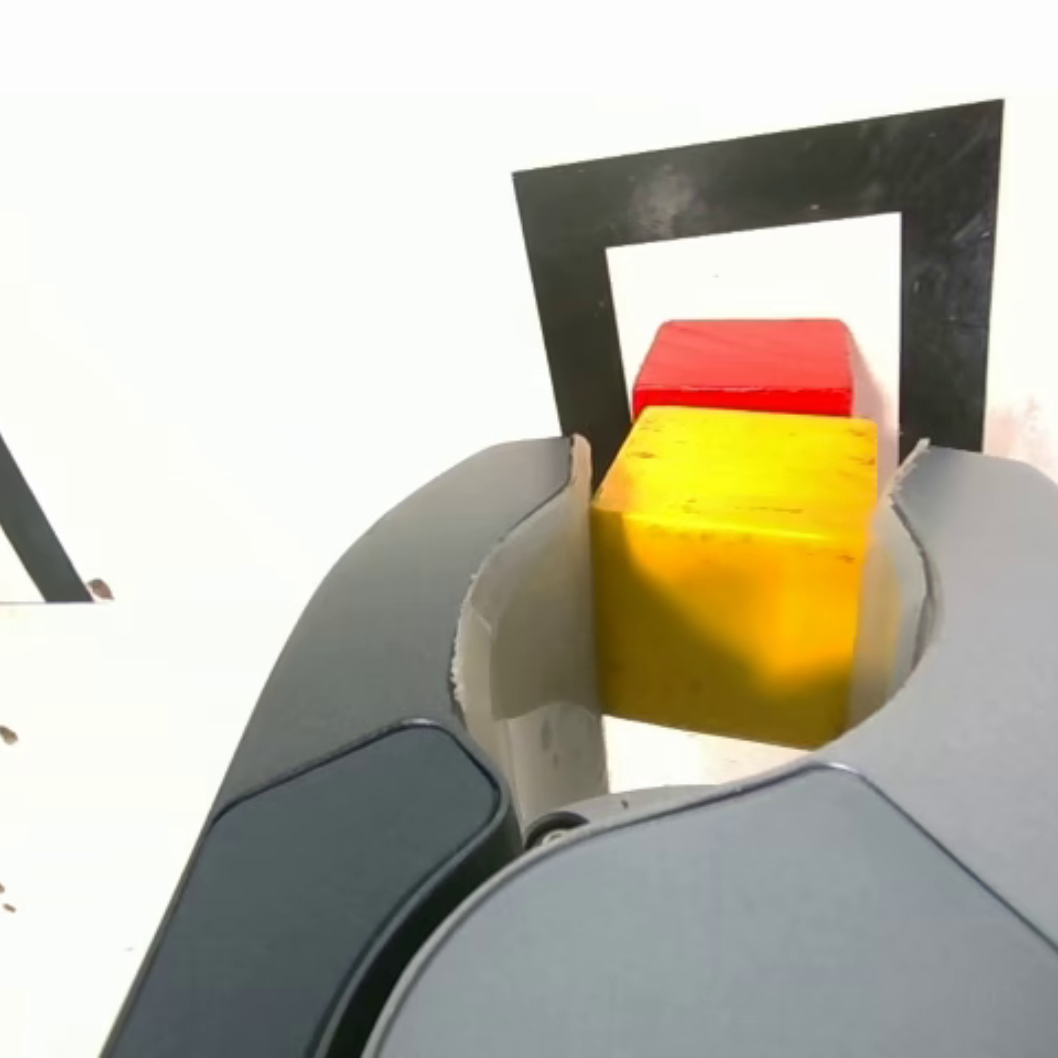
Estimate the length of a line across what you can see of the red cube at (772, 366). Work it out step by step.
Real size ≈ 4.0 cm
Endpoints: (640, 366), (854, 366)
Apparent size = 854 - 640 = 214 px
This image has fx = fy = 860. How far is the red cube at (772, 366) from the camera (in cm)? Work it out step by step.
Depth = focal length * real size / apparent size = 860 * 4.0 / 214 = 16.1 cm
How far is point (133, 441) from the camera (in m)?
0.243
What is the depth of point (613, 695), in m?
0.125
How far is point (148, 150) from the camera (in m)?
0.198
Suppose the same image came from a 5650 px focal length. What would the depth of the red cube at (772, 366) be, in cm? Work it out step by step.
Depth = focal length * real size / apparent size = 5650 * 4.0 / 214 = 105.6 cm
